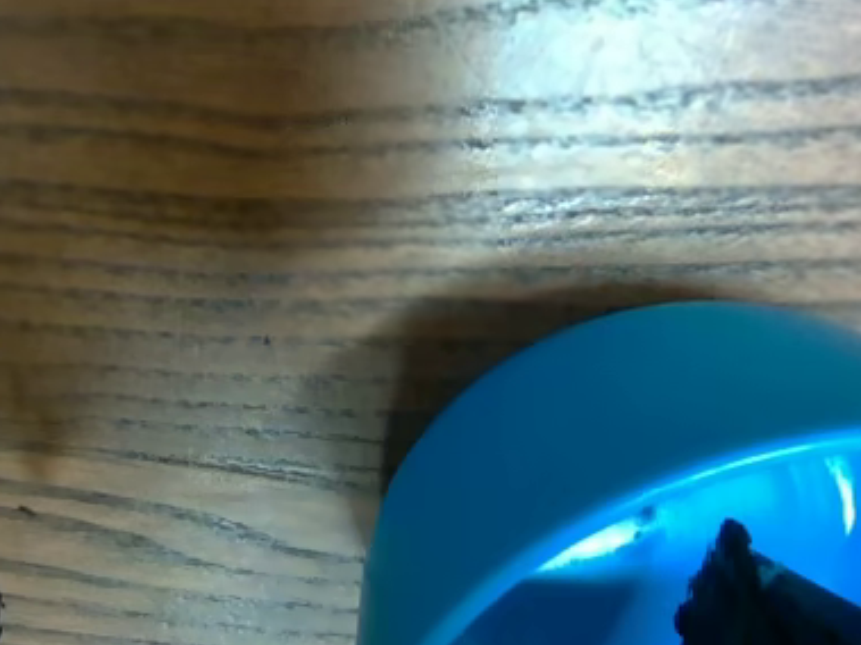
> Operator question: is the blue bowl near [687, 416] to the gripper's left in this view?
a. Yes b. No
b.
